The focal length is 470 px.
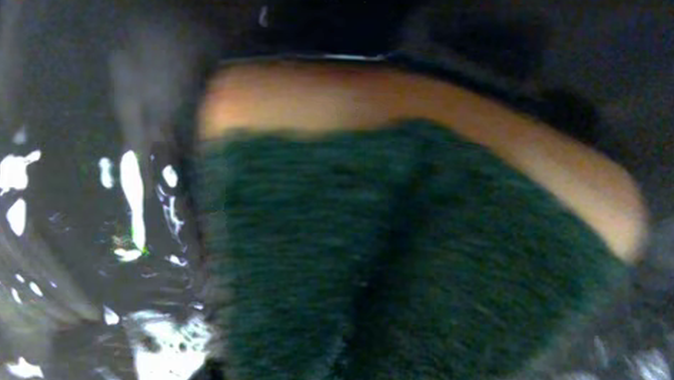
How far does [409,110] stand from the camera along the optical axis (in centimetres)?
7.2

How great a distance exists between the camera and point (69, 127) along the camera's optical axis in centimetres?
7.9

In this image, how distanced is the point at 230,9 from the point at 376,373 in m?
0.06

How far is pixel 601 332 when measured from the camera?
0.09 m

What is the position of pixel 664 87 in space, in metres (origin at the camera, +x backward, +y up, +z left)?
(-0.072, 0.015, -0.048)

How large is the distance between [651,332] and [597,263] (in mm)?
27

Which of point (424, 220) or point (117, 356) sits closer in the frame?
point (424, 220)

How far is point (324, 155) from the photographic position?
0.07m

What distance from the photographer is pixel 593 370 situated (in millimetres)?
95

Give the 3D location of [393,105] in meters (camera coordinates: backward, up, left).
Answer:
(-0.071, 0.013, -0.008)

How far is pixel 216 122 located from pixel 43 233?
48 millimetres

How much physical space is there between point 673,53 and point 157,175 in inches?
3.24

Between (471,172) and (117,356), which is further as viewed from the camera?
(117,356)

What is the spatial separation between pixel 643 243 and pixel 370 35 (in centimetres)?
5.8

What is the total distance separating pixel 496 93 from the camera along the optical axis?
73mm

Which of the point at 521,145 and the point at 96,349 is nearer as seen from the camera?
the point at 521,145

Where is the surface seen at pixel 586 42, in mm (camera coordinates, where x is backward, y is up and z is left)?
(-70, 21, -35)

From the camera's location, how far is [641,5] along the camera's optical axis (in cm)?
6.8

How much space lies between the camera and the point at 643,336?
0.09 meters

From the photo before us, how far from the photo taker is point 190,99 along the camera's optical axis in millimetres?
75

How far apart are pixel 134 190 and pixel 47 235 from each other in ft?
0.08
